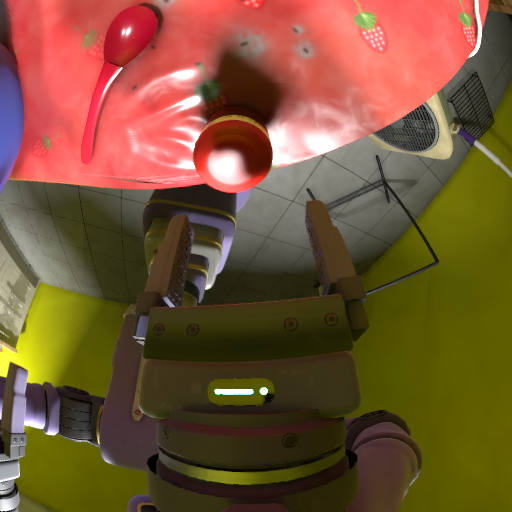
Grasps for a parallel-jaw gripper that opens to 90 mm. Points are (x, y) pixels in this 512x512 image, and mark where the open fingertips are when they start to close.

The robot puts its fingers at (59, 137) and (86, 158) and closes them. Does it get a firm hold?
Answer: No

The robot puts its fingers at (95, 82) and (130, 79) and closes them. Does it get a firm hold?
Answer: Yes

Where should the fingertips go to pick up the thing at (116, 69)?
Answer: [[91, 85], [118, 101]]

